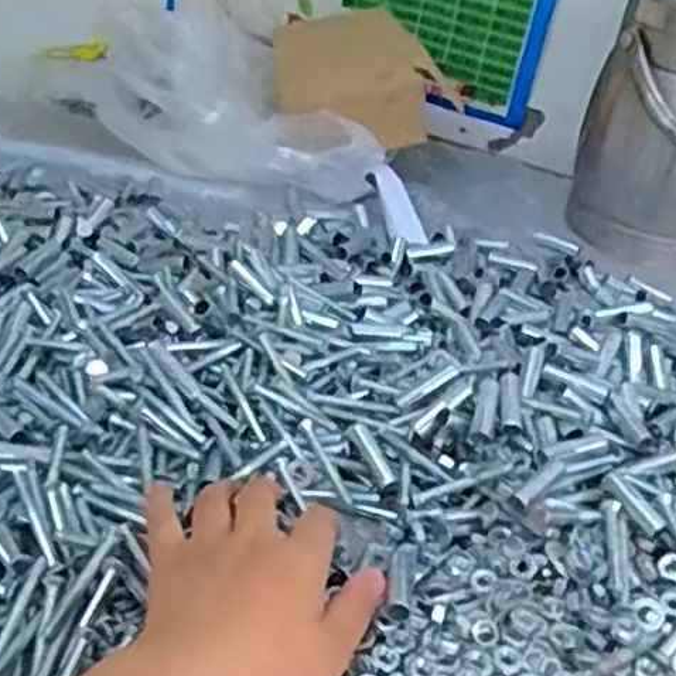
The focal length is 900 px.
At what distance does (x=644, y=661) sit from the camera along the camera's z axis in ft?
1.381

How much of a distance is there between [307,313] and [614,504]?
0.735 ft

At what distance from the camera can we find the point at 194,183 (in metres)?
0.788

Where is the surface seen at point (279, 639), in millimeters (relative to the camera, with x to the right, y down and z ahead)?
(-22, 112, 336)

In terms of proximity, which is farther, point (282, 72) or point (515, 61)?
point (515, 61)

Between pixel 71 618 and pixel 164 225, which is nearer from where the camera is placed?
pixel 71 618

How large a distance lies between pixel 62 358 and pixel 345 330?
0.176 metres

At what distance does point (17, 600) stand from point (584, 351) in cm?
36.8

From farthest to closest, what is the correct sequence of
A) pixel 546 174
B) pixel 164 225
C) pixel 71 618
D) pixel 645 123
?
pixel 546 174 > pixel 645 123 > pixel 164 225 > pixel 71 618

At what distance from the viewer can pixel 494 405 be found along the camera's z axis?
49.4 centimetres

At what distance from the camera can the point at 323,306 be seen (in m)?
0.596

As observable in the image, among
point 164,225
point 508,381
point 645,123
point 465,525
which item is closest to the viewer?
point 465,525

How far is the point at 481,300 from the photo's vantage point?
63.1 centimetres

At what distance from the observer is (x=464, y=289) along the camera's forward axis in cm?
65.0

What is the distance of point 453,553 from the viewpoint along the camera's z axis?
45.2 cm

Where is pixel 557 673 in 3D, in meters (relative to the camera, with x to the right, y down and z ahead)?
(0.098, 0.150, 0.408)

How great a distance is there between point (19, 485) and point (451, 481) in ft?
0.722

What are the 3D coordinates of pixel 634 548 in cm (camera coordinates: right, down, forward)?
(14.9, 10.6, 46.0)

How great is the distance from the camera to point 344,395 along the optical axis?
53.3 centimetres

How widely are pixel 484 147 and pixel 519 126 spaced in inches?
1.83

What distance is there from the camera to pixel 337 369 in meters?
0.547

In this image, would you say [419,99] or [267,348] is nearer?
[267,348]

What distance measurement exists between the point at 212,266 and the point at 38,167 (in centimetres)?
24.5
